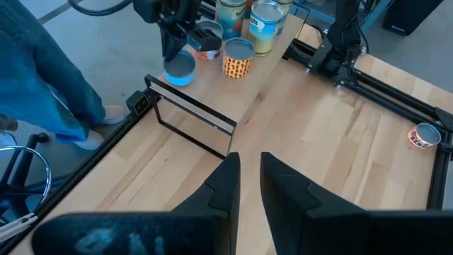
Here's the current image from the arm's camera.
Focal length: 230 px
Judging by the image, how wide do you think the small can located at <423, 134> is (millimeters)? around 77 millimeters
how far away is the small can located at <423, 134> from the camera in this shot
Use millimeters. around 618 millimeters
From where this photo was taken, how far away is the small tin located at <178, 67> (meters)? around 0.45 meters
